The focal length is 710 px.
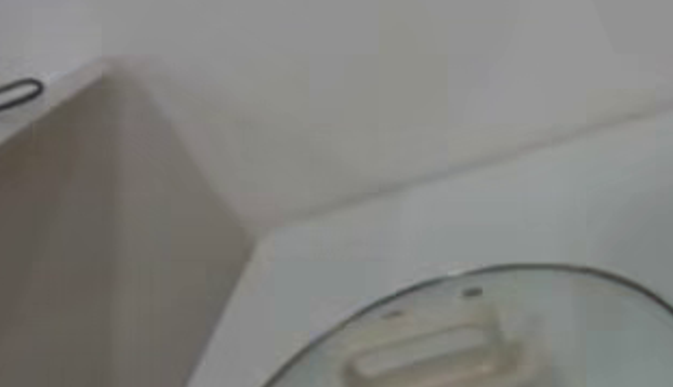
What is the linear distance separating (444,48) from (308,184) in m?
0.184

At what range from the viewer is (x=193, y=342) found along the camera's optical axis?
79.6cm

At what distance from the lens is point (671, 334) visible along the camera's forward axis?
0.355 m

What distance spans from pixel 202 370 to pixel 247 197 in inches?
8.76

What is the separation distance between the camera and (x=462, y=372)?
1.139 feet

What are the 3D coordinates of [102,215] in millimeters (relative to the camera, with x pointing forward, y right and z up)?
(746, -225, -23)

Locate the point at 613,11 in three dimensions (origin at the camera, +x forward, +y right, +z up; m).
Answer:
(0.581, 0.233, 0.153)

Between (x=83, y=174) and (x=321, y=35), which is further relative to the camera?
(x=83, y=174)

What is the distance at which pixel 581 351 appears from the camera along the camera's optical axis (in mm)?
373

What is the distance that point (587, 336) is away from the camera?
0.381 m

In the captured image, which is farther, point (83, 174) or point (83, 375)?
point (83, 375)

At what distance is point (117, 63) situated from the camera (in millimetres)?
677

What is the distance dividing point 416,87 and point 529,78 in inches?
3.93

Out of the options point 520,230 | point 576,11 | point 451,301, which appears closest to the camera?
point 451,301

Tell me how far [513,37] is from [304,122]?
20.3 cm

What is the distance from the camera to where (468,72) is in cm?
62.5

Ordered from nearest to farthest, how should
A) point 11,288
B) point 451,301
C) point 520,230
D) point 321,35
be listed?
point 451,301
point 520,230
point 321,35
point 11,288

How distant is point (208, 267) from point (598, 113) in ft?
1.356

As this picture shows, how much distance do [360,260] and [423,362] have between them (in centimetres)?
22.9

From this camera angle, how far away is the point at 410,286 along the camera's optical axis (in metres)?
0.510

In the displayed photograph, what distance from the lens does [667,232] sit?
0.441m

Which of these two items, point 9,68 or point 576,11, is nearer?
point 576,11

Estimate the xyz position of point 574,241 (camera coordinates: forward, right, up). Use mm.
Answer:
(477, 166, -33)
